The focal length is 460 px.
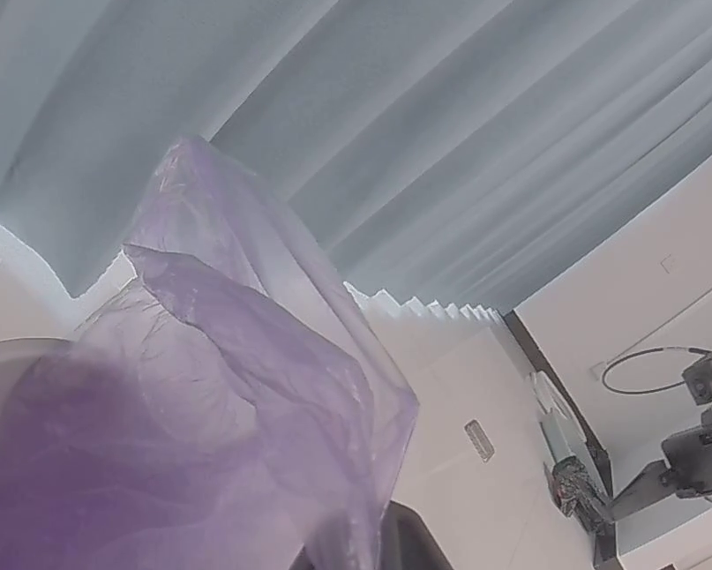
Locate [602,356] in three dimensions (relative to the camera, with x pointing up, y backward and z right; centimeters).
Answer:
(-37.4, -220.0, 128.1)

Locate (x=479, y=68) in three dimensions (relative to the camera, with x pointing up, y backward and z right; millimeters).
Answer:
(312, -609, 178)

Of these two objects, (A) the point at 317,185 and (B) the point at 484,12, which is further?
(A) the point at 317,185

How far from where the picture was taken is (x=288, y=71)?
0.473 meters

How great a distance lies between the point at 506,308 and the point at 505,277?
2.012 ft

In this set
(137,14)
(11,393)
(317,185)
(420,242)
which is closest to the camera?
(11,393)

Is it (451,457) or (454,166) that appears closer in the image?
(454,166)

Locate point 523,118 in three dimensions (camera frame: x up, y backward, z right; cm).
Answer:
(29.5, -75.8, 29.8)

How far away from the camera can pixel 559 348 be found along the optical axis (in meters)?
2.282

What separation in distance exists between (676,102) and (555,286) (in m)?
1.322

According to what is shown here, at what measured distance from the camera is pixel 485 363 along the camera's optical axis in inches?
66.13

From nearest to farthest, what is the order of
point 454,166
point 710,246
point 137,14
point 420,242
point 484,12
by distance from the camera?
point 137,14 → point 484,12 → point 454,166 → point 420,242 → point 710,246

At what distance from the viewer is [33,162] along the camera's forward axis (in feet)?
1.274

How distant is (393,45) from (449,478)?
87.0 cm

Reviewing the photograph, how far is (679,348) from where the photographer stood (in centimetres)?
204.6

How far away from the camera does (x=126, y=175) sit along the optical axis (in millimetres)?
398

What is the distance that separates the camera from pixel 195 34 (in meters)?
0.339

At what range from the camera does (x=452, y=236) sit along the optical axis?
1086 mm

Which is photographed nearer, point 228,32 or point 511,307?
point 228,32

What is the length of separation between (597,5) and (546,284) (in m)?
1.886

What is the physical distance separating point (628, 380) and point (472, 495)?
163.7cm

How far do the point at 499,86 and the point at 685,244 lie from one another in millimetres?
2010

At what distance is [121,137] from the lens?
38.0 centimetres
